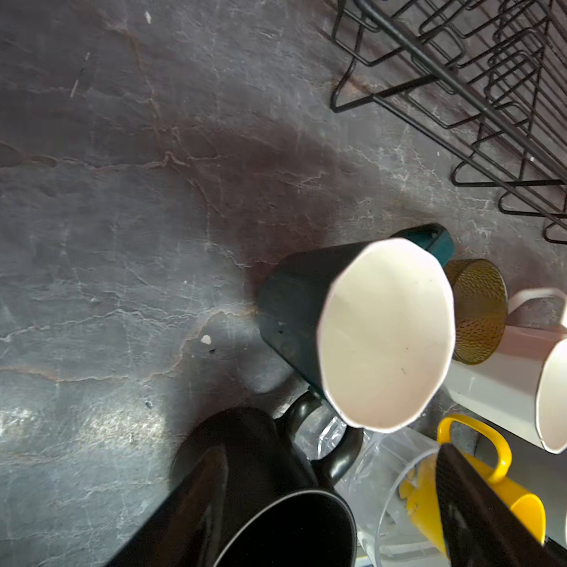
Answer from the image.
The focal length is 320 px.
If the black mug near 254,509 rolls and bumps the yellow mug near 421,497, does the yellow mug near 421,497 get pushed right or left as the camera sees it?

Right.

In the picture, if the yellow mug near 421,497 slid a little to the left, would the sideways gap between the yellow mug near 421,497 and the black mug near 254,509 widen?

No.

